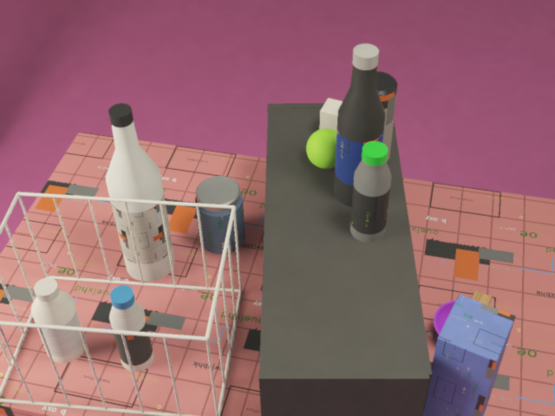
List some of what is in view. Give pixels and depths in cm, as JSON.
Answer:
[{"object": "jar", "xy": [219, 217], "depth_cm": 117.7}]

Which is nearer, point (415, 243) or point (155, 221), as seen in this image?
point (155, 221)

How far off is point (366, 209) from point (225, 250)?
185mm

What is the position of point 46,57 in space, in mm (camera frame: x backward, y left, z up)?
(-3113, 914, 595)

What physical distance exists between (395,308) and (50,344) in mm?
474

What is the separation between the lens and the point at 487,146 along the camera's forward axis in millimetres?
2688

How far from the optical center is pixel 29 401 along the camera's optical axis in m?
1.055

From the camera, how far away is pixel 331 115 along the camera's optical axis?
113.5cm

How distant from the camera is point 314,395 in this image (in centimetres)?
90.3

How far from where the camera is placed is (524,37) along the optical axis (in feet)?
10.345

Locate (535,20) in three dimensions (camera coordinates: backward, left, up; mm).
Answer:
(-3242, -1063, 773)

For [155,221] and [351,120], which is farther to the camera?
[155,221]

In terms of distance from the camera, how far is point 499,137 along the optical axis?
271.9cm

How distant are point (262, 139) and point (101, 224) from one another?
148.1cm

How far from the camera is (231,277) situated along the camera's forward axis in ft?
3.540

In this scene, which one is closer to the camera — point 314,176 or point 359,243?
point 359,243

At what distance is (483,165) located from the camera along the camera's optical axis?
103.03 inches

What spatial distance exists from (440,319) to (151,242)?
0.432 metres
